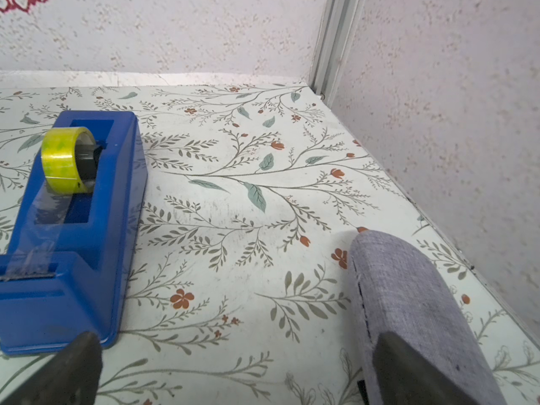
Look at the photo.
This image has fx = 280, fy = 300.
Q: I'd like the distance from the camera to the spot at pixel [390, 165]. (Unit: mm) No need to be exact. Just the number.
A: 411
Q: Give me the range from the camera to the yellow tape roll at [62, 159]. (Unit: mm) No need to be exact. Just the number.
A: 157
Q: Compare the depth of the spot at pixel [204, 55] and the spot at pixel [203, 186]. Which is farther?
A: spot at pixel [204, 55]
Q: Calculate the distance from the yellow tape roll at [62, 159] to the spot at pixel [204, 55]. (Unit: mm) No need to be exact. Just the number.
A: 344
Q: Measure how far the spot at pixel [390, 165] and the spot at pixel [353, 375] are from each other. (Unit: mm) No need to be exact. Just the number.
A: 296
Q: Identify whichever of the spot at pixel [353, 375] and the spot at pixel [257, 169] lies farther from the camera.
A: spot at pixel [257, 169]
